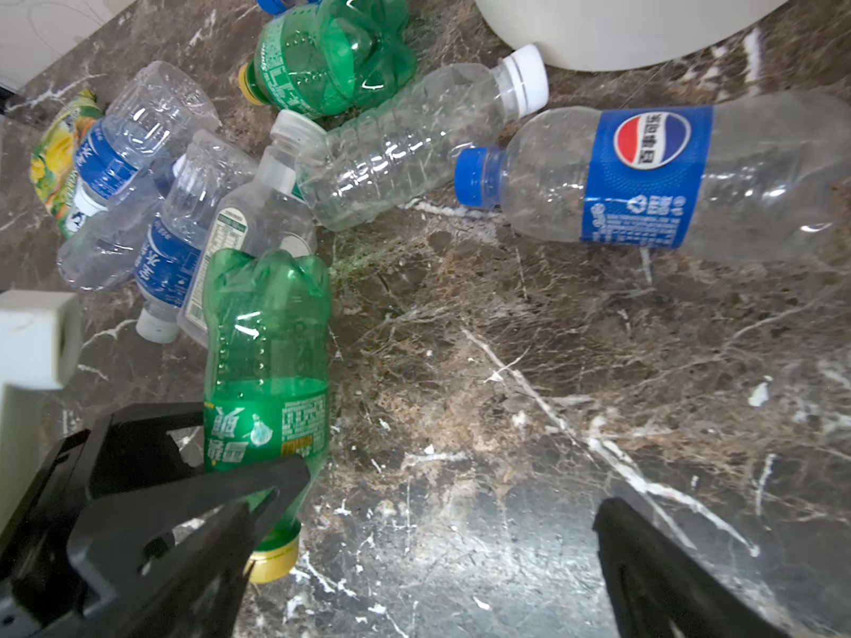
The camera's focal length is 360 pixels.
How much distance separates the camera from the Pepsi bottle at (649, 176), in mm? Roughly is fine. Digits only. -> 144
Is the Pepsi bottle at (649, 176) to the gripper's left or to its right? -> right
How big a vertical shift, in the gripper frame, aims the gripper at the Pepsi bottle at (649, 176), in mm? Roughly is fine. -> 70 up
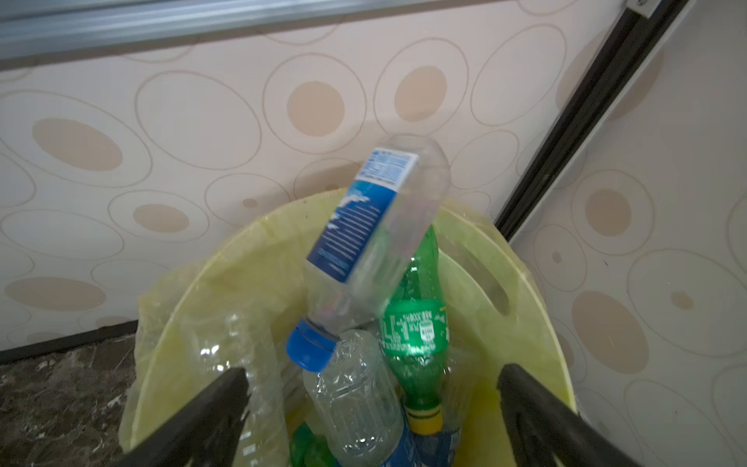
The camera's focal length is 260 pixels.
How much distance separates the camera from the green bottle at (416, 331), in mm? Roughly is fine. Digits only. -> 203
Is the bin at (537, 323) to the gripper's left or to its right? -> right
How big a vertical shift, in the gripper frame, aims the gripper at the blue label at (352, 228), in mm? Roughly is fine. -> 11 up
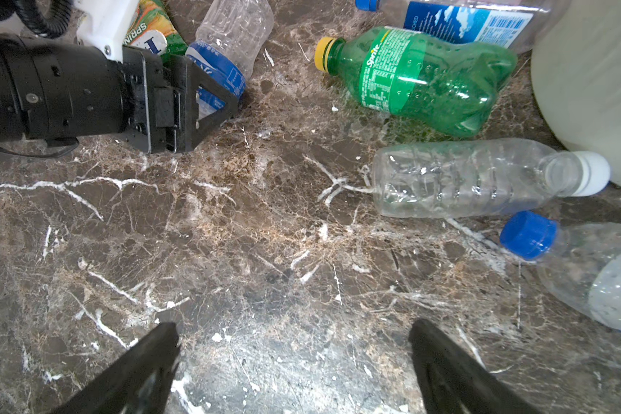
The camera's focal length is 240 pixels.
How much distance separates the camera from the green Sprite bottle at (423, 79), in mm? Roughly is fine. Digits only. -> 183
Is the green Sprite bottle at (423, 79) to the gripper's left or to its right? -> right
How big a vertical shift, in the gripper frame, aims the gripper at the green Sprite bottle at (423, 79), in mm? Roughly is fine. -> 79 up
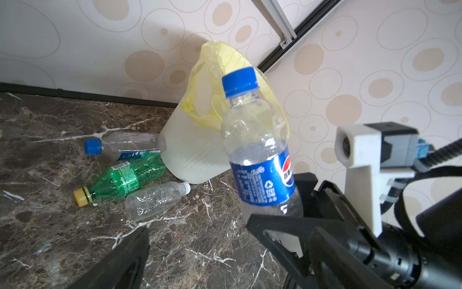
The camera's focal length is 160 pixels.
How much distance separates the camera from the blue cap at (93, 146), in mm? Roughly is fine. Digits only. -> 324
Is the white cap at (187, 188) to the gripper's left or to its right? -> left
